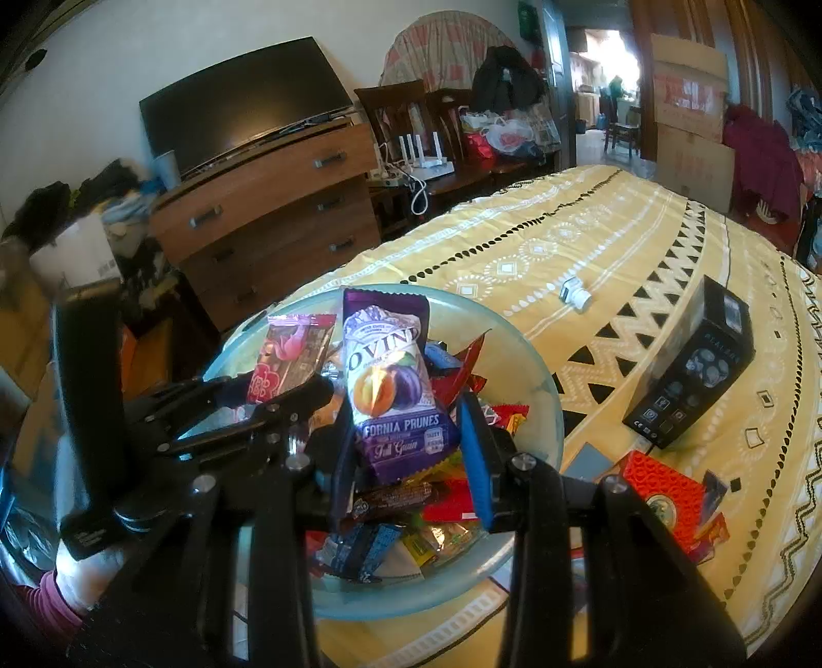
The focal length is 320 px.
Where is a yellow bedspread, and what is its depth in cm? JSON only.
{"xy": [640, 246], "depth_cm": 55.6}
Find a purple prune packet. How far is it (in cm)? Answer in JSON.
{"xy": [406, 434], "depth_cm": 9.9}
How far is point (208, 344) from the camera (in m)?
1.052
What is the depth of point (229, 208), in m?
0.825
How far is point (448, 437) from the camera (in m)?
0.103
